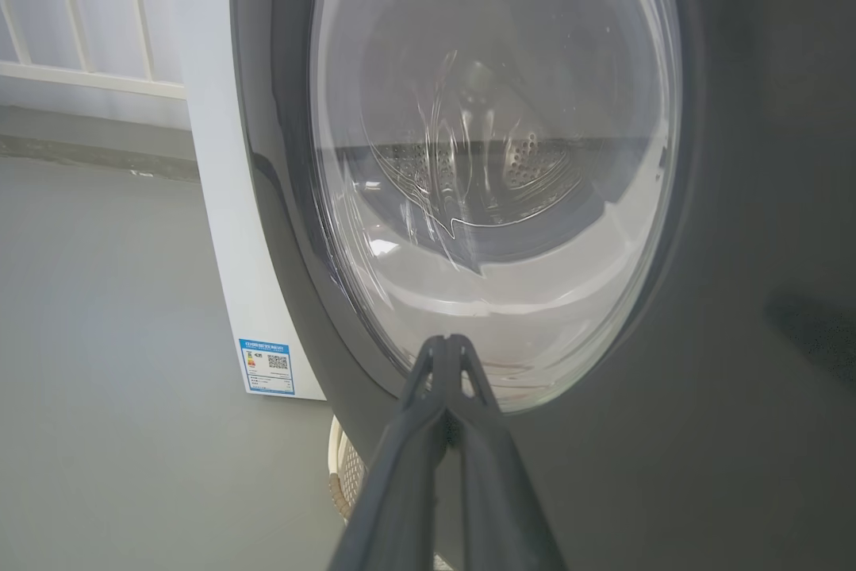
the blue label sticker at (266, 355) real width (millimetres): 68
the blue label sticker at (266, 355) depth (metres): 0.53
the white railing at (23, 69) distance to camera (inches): 39
